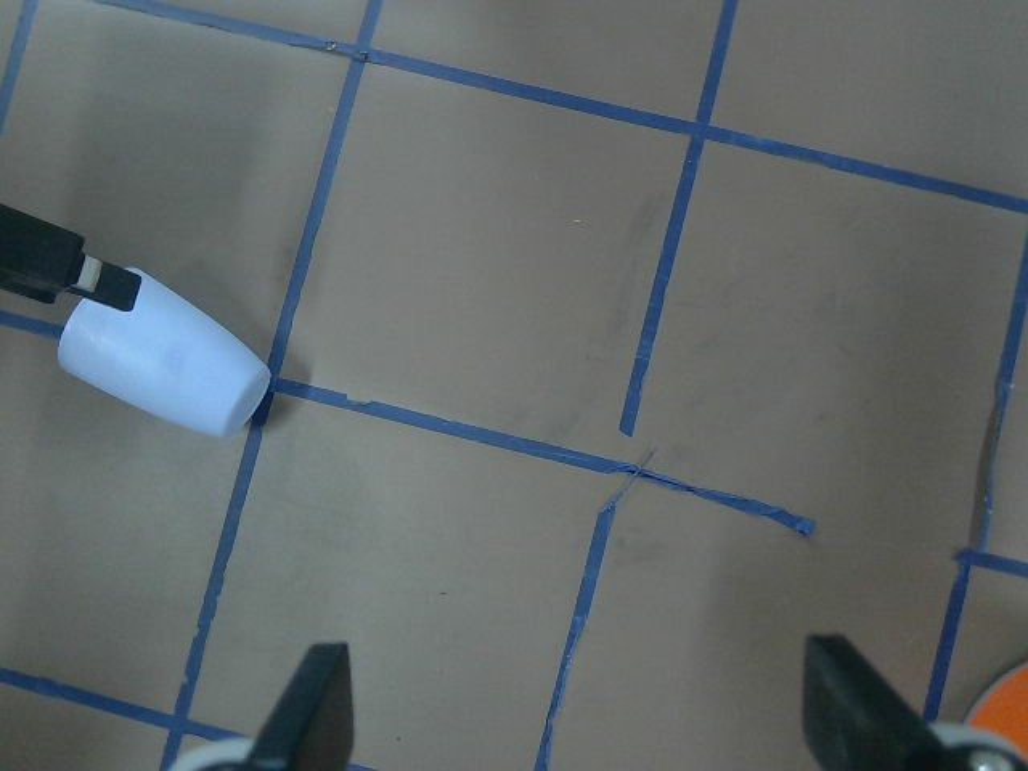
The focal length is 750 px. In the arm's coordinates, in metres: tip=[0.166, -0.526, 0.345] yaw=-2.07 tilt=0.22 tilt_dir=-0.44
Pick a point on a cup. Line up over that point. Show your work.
Cup: at (163, 357)
Spot straight below the gripper: (549, 534)
Gap right in the image: about -0.230 m
Gap up in the image: about 0.114 m
Image right, in the arm's axes = (cos(yaw), sin(yaw)) = (cos(-2.07), sin(-2.07)) = (-0.479, -0.878)
Image up, in the arm's axes = (-sin(yaw), cos(yaw)) = (0.878, -0.479)
Move = gap right * image right + gap up * image up = -0.230 * (-0.479, -0.878) + 0.114 * (0.878, -0.479) = (0.210, 0.147) m
New position = tip + move = (0.166, -0.526) + (0.210, 0.147) = (0.376, -0.379) m
Distance to move = sqrt(0.210^2 + 0.147^2) = 0.256 m
Already lined up (within 0.02 m)? 0.256 >= 0.02, so no
